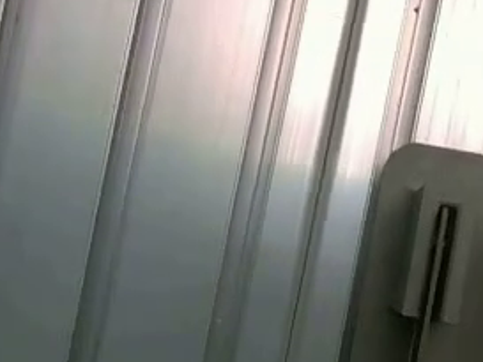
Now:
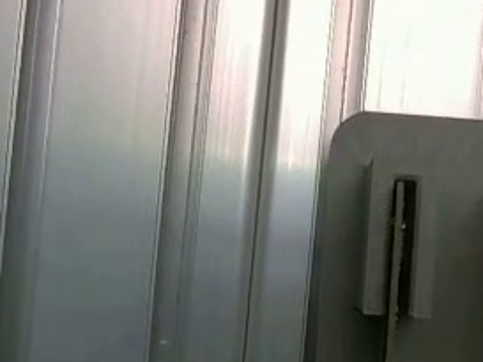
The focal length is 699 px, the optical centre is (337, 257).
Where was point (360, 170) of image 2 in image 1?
[409, 192]
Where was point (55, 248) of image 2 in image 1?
[139, 230]
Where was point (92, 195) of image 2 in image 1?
[176, 188]
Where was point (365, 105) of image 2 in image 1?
[417, 135]
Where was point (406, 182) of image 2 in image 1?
[449, 208]
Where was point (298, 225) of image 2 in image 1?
[348, 232]
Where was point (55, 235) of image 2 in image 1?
[140, 219]
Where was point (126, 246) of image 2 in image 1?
[200, 235]
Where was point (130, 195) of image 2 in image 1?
[207, 191]
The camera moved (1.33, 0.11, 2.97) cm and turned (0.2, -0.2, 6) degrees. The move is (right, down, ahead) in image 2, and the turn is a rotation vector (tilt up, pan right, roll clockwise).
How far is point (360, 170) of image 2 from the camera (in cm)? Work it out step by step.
In image 1: (409, 192)
Lens distortion: small
Corrected for the turn = (409, 192) rotated by (-0.2, 0.2, -6) degrees = (404, 187)
Shift in x = 404 - 360 = 44 px
Pixels from centre = 404 - 337 = 67 px
Depth = (focal length * move right - pixels from centre * move ahead) / shift = (699 * 1.33 - 67 * 2.97) / 44 = (929.67 - 198.99) / 44 = 730.68 / 44 = 16.6 cm
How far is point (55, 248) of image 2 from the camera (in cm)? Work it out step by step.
In image 1: (139, 230)
Lens distortion: small
Corrected for the turn = (139, 230) rotated by (-0.2, 0.2, -6) degrees = (140, 253)
Shift in x = 140 - 55 = 85 px
Pixels from centre = 140 - 337 = -197 px
Depth = (focal length * move right - pixels from centre * move ahead) / shift = (699 * 1.33 - (-197) * 2.97) / 85 = (929.67 - (-585.09)) / 85 = 1514.76 / 85 = 17.8 cm
